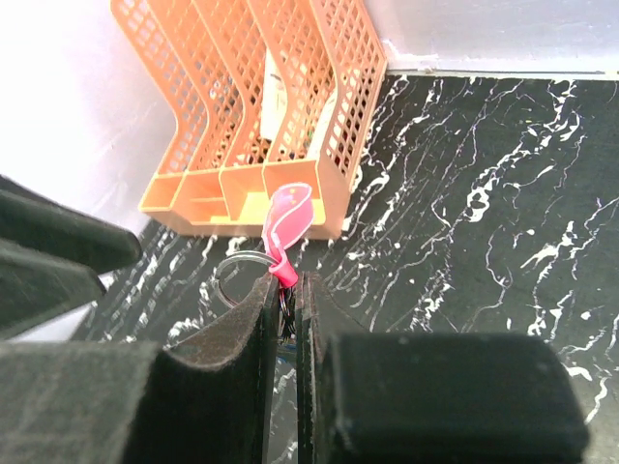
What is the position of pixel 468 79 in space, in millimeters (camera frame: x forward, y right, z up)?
(503, 211, 208)

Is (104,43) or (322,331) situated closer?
(322,331)

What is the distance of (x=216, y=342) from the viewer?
0.255 feet

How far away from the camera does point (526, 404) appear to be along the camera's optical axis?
0.031 metres

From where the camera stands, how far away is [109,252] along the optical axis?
179 millimetres

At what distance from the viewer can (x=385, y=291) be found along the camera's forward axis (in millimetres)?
422

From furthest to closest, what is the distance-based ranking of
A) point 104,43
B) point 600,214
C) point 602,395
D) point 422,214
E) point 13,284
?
point 104,43 > point 422,214 > point 600,214 > point 602,395 > point 13,284

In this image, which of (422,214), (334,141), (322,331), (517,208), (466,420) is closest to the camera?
(466,420)

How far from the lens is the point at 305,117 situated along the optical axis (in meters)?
0.562

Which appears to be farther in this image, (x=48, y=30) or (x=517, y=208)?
(x=48, y=30)

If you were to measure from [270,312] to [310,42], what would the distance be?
0.560 metres

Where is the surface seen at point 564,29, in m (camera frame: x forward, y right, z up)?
(0.415, 0.281, 0.228)

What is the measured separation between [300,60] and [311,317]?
0.532 metres

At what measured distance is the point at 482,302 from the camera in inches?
14.42

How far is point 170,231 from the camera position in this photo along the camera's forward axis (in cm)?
68.9

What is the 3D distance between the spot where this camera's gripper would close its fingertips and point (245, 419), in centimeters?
9.1

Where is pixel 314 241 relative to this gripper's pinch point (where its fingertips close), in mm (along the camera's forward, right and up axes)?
(358, 14, 9)

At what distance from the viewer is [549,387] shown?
3.2 cm

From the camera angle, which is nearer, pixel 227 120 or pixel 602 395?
pixel 602 395

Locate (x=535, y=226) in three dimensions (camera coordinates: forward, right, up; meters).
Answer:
(0.373, 0.223, 0.009)

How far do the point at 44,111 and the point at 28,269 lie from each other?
0.600m

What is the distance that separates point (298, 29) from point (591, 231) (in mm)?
446

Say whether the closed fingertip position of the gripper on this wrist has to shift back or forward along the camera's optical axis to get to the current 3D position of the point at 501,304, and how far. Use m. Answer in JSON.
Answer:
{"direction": "forward", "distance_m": 0.207}

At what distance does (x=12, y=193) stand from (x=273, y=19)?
1.396 ft

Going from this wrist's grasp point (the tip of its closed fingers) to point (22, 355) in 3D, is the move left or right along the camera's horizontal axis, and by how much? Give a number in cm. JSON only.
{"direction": "left", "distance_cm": 1.7}

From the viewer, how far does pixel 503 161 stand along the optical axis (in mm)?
423

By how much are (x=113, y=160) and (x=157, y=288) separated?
256mm
